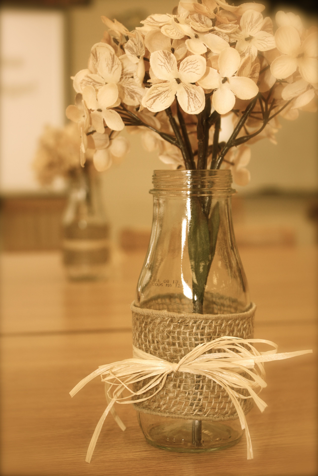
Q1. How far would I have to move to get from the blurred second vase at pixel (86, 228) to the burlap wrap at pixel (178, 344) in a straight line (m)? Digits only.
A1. 0.580

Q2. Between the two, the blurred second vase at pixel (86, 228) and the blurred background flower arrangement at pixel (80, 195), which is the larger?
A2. blurred background flower arrangement

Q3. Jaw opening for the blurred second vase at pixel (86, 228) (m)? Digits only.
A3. 0.062

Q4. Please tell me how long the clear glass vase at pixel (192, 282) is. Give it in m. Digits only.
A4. 0.161

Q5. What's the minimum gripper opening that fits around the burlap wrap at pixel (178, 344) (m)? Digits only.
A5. 0.067

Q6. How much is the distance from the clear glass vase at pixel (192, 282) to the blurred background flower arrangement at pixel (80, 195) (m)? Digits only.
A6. 0.603

